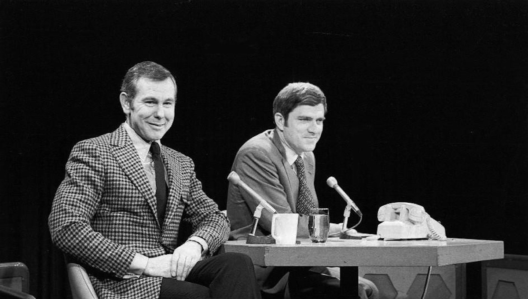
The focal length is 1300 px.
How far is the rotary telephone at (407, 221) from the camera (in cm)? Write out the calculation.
Edges: (376, 229), (445, 229)
Physical size across the line of sight ≈ 25.8 cm
Size in the image = 445 - 376 = 69 px
Distance = focal length * physical size / size in the image = 1300 * 25.8 / 69 = 486.1 cm
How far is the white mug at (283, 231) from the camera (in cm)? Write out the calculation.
Edges: (284, 213), (284, 245)
Physical size across the line of sight ≈ 10.8 cm
Size in the image = 245 - 213 = 32 px
Distance = focal length * physical size / size in the image = 1300 * 10.8 / 32 = 438.8 cm
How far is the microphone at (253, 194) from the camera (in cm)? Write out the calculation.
Edges: (229, 173), (273, 213)
Physical size across the line of sight ≈ 22.0 cm
Size in the image = sqrt((273 - 229)^2 + (213 - 173)^2) = 59 px
Distance = focal length * physical size / size in the image = 1300 * 22.0 / 59 = 484.7 cm
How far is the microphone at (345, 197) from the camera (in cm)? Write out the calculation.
Edges: (327, 178), (362, 214)
Physical size across the line of sight ≈ 20.1 cm
Size in the image = sqrt((362 - 327)^2 + (214 - 178)^2) = 50 px
Distance = focal length * physical size / size in the image = 1300 * 20.1 / 50 = 522.6 cm
